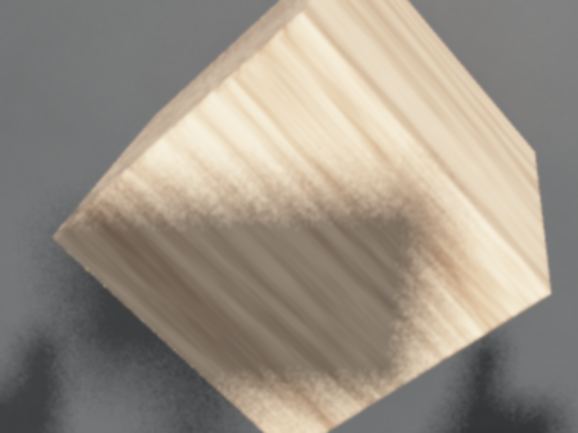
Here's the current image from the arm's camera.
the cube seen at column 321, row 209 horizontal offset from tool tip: right: 0.4 centimetres
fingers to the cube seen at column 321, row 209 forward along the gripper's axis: 3.2 centimetres
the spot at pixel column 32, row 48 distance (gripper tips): 11.5 centimetres
